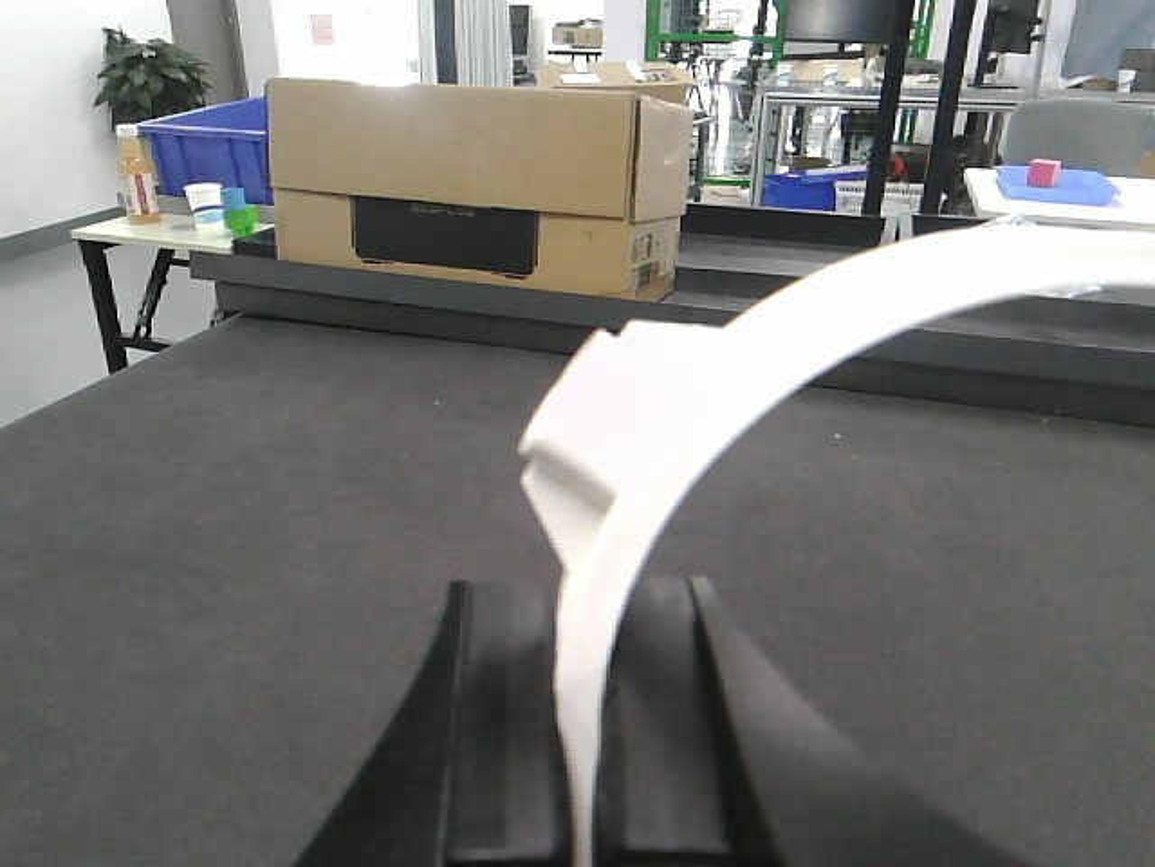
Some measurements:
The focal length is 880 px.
If the robot picked up the blue crate seen at (219, 143), it would carry it to the big cardboard box seen at (482, 185) by moving it to the right in the frame.
Pushing the blue crate seen at (219, 143) to the big cardboard box seen at (482, 185) moves it, in depth from the camera, closer
